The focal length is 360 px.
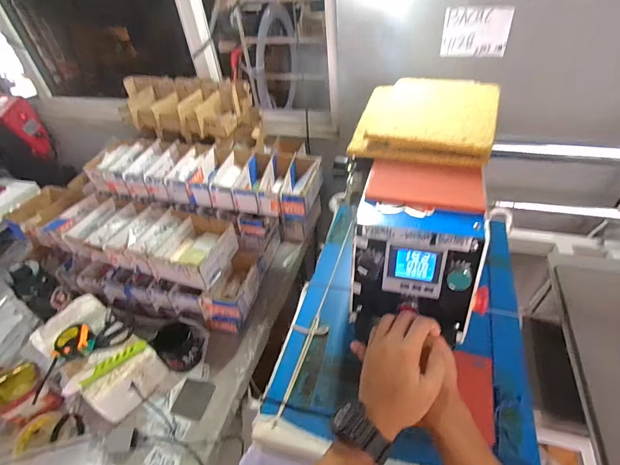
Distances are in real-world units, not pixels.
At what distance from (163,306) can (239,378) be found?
10.25 inches

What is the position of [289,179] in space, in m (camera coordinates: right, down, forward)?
(-0.049, -0.136, 0.912)

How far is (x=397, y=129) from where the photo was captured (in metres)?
0.524

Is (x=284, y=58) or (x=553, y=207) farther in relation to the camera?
(x=284, y=58)

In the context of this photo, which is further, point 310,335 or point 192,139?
point 192,139

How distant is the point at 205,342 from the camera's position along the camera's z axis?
0.925 m

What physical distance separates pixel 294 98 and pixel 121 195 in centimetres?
91.8

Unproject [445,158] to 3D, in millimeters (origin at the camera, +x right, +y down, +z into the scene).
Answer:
(195, -106, 499)

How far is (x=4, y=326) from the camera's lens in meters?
1.073

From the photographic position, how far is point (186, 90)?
1060 millimetres

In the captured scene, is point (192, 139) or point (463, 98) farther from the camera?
point (192, 139)

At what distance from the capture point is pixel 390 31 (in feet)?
2.987

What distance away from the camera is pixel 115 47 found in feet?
5.700

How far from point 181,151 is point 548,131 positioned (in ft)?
3.445

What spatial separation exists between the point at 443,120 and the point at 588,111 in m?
0.645

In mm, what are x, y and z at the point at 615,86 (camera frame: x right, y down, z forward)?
(750, -360, 832)

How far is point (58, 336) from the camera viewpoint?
2.676 feet

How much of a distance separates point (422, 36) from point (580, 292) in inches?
27.69

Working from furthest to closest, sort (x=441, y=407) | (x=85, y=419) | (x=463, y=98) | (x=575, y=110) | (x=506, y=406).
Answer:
1. (x=575, y=110)
2. (x=85, y=419)
3. (x=463, y=98)
4. (x=506, y=406)
5. (x=441, y=407)

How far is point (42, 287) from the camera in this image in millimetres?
834

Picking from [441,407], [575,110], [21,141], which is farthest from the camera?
[21,141]

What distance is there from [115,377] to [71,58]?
4.483 ft

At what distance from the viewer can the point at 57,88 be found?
144.9cm
